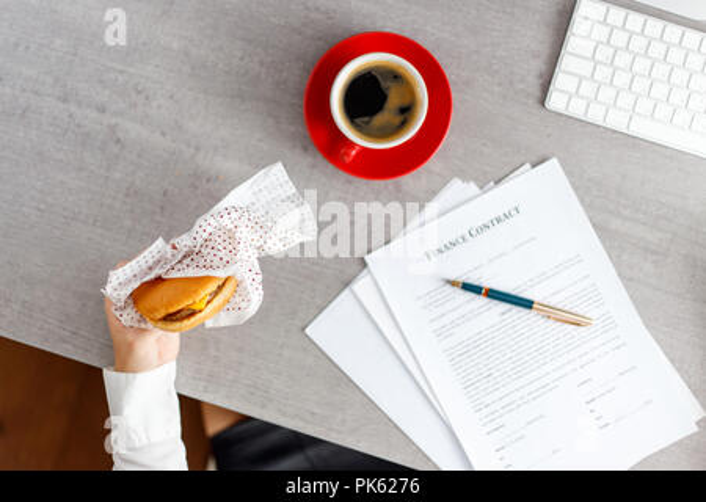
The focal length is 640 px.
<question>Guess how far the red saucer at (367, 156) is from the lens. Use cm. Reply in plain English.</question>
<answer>From the viewpoint of this photo, the red saucer at (367, 156) is 59.7 cm away.</answer>
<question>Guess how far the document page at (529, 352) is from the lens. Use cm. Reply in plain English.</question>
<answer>From the viewpoint of this photo, the document page at (529, 352) is 61.6 cm away.</answer>
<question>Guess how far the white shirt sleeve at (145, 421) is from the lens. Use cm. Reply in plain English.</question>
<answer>From the viewpoint of this photo, the white shirt sleeve at (145, 421) is 61.4 cm away.</answer>
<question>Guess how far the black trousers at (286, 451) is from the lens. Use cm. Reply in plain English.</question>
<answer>From the viewpoint of this photo, the black trousers at (286, 451) is 78.4 cm away.</answer>
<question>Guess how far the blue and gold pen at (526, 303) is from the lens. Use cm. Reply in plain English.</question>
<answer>From the viewpoint of this photo, the blue and gold pen at (526, 303) is 60.7 cm away.</answer>
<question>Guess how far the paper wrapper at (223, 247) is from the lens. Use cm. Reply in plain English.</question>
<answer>From the viewpoint of this photo, the paper wrapper at (223, 247) is 55.1 cm away.</answer>
